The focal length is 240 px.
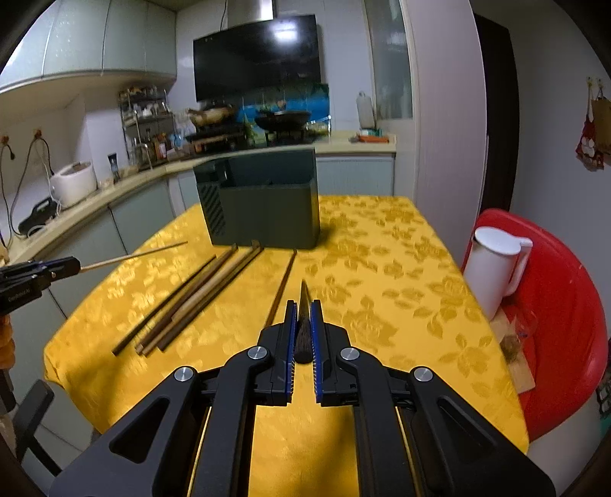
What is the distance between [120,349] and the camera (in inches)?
8.56

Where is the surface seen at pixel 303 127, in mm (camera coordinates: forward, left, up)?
(1219, -1, 703)

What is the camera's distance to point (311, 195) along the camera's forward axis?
0.357m

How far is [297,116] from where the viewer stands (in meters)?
1.092

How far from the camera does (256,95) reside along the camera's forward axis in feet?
4.362

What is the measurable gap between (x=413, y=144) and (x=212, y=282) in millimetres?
775

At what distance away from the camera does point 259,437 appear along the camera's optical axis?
0.477ft

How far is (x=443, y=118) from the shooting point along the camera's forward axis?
617mm

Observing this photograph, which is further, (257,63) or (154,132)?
(154,132)

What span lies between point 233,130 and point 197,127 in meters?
0.248

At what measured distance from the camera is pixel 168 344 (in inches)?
9.18

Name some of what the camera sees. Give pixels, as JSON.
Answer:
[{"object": "dark chopstick", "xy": [304, 301]}]

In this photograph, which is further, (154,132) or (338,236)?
(154,132)

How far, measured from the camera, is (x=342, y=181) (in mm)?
1053

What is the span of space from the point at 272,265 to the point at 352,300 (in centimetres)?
14.2

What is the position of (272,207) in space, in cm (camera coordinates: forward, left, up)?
(37.0, 4.9, 7.0)

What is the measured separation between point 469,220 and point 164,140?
1849mm

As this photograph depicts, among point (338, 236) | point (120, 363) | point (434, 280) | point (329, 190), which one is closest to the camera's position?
point (120, 363)
